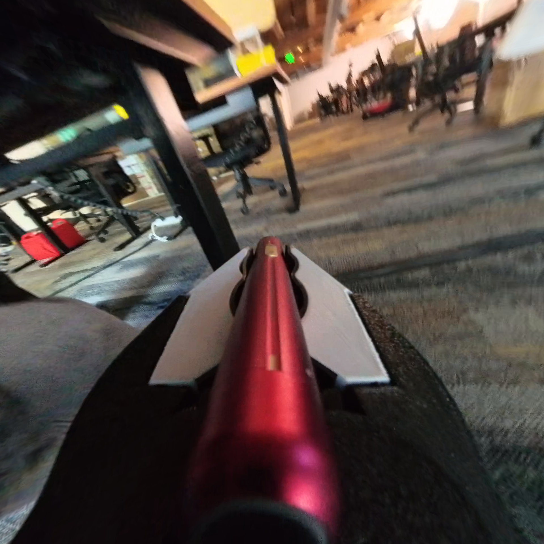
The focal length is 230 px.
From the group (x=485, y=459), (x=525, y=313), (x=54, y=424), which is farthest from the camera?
(x=525, y=313)

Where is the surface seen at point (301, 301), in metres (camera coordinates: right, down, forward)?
(0.012, 0.012, 0.092)

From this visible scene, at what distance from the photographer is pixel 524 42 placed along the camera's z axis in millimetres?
1608

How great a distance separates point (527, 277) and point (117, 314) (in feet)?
5.149

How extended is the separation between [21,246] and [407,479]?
3800 mm

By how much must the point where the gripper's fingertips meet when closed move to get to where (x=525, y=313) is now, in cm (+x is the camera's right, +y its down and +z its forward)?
(62.9, 11.8, 41.3)

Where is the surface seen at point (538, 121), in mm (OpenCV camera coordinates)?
(1965, -1108, 1685)

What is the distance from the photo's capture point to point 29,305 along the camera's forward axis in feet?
1.029

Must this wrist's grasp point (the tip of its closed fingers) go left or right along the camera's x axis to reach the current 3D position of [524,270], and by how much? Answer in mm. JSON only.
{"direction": "right", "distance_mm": 743}

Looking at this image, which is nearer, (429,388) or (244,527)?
(244,527)

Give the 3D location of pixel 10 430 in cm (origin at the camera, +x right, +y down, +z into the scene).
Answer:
(-25.9, 15.7, 22.6)

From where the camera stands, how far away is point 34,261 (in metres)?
2.654

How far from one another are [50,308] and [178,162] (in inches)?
11.65

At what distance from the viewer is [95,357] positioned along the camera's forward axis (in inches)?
11.83

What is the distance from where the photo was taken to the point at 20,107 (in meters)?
0.374

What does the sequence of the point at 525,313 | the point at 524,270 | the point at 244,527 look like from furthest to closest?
1. the point at 524,270
2. the point at 525,313
3. the point at 244,527

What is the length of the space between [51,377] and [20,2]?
39.8 centimetres

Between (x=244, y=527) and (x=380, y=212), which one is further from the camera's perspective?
(x=380, y=212)

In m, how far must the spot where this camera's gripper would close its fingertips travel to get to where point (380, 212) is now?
1.282

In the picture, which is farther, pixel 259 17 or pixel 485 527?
pixel 259 17

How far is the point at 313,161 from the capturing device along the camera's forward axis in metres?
2.898

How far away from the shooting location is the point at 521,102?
1766 mm

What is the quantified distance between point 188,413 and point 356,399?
4.2 centimetres

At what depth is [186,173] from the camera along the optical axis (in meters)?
0.412

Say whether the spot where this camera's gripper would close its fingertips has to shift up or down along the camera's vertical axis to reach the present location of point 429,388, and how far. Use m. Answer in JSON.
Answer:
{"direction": "down", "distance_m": 0.046}

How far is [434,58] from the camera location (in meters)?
2.857

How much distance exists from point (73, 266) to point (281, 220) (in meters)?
1.921
